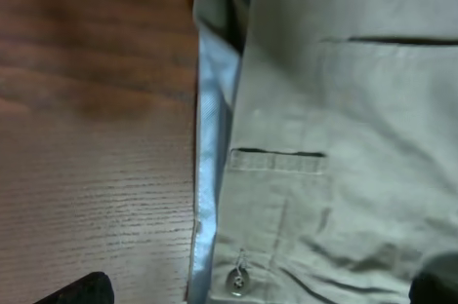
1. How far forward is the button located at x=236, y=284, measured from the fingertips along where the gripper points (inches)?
Roughly 3.7 inches.
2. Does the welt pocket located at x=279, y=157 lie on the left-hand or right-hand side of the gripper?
Right.
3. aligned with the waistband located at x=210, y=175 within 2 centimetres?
Nope.
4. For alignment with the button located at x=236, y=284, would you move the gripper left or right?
Left.
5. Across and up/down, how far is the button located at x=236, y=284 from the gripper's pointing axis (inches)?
0.7 inches left, 3.6 inches down.
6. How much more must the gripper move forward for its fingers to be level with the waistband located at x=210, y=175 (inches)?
Roughly 4.0 inches.
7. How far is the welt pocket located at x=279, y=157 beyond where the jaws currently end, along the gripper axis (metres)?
Roughly 0.113 metres.
